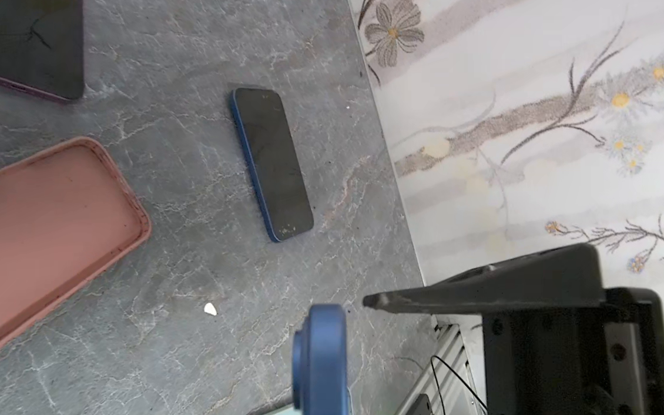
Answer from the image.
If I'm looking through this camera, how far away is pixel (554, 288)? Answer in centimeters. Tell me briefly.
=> The depth is 14.4 cm.
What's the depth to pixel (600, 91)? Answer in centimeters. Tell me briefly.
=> I'd say 58.9 cm.
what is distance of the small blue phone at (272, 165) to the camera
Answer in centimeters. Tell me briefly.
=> About 40.9 cm.
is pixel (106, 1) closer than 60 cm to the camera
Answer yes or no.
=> Yes.
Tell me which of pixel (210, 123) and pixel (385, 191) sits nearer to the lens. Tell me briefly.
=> That would be pixel (210, 123).
